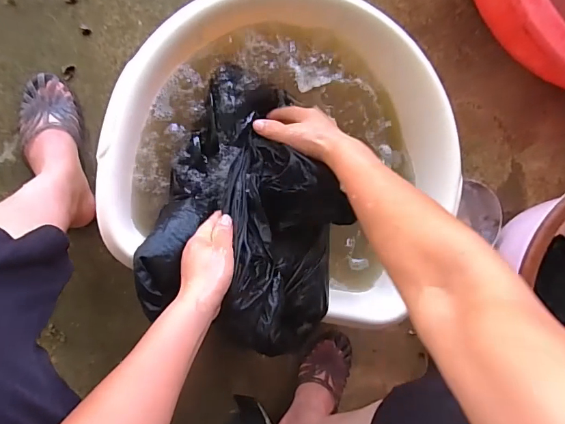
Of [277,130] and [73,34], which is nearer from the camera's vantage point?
[277,130]

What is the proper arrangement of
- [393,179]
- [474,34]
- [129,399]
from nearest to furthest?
[129,399], [393,179], [474,34]

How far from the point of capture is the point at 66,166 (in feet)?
1.69

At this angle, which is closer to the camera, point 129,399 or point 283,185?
point 129,399

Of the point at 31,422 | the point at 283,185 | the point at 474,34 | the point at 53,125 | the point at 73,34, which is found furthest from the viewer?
the point at 474,34

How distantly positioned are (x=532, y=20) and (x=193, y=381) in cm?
73.8

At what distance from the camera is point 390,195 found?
367mm

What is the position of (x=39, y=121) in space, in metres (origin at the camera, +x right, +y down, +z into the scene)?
(-0.341, -0.127, 0.536)

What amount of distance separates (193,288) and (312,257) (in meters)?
0.18

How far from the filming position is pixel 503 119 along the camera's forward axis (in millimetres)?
783

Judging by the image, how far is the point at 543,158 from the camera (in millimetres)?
810

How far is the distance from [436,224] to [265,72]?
315 mm

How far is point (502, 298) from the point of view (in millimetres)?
263

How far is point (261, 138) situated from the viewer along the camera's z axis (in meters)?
0.51

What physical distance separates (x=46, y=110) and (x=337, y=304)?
485 mm

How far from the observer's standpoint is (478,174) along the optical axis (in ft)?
2.52

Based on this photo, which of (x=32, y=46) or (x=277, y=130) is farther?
(x=32, y=46)

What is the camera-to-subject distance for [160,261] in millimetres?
434

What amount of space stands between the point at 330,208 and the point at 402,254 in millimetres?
184

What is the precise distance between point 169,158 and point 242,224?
5.39 inches

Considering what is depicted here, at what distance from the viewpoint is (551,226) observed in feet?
2.02

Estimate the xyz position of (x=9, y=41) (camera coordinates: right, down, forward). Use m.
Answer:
(-0.409, -0.254, 0.568)

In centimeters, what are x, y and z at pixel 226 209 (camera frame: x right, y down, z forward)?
(-6.9, -0.2, 47.3)
